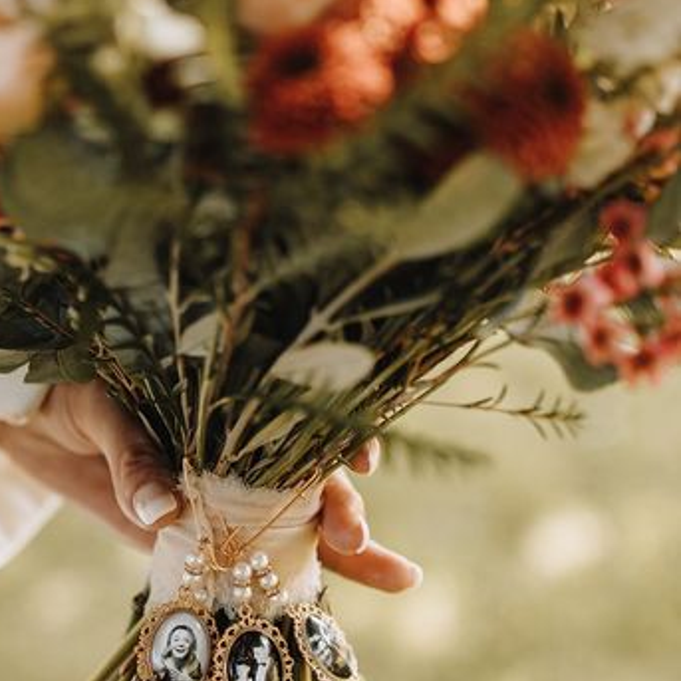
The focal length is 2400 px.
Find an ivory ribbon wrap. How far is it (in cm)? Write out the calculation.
Pixel: (247, 517)
Edge pixels: (157, 539), (316, 531)
Size in pixels = sqrt((316 - 157)**2 + (539 - 531)**2) = 159 px
True size ~ 4.9 cm
Distance = focal length * true size / size in pixels = 2400 * 4.9 / 159 = 74.0 cm
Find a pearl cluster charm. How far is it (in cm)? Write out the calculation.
Pixel: (239, 582)
Edge pixels: (181, 576), (284, 590)
Size in pixels = sqrt((284 - 181)**2 + (590 - 576)**2) = 104 px
True size ~ 3.2 cm
Distance = focal length * true size / size in pixels = 2400 * 3.2 / 104 = 73.8 cm
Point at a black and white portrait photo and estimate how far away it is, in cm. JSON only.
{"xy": [179, 652], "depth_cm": 72.7}
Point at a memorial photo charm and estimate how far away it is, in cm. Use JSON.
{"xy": [177, 654], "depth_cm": 72.7}
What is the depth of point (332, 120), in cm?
54.4
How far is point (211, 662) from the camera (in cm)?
72.5
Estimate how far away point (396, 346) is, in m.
0.65
